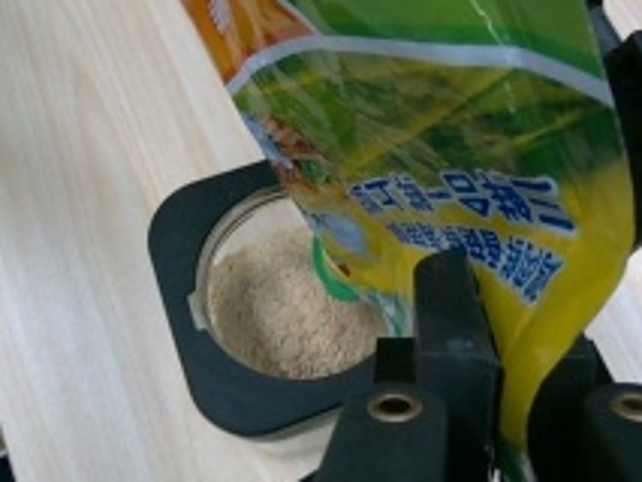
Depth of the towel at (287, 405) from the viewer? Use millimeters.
I can't tell, because I don't see any towel.

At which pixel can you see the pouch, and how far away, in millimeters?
(429, 82), 77 mm

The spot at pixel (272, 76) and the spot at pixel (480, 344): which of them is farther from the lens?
the spot at pixel (272, 76)

